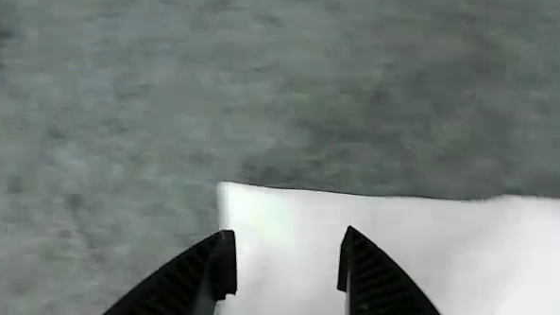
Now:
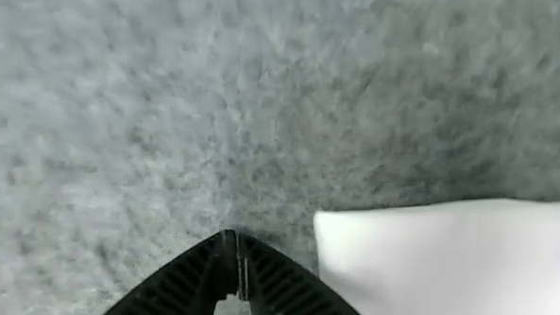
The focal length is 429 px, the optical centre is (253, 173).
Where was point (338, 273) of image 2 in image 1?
hidden
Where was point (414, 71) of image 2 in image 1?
[282, 119]
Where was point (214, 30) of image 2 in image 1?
[169, 76]
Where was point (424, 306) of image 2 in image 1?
[281, 276]
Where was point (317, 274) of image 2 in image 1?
hidden
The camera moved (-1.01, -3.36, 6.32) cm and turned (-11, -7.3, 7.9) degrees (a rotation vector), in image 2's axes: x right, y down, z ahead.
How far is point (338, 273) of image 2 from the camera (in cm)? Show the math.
In image 1: hidden, so can't triangulate
Estimated depth ≈ 12.2 cm
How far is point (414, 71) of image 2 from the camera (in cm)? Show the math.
In image 1: (282, 119)
Lens distortion: small
Without the rotation = (282, 119) rotated by (11, 7.3, -7.9) degrees = (326, 23)
Shift in x = 326 - 414 = -88 px
Pixels from centre = 326 - 253 = 73 px
Depth = (focal length * move right - pixels from centre * move ahead) / shift = (429 * (-1.01) - 73 * 6.32) / (-88) = (-433.29 - 461.36) / (-88) = -894.65 / (-88) = 10.2 cm
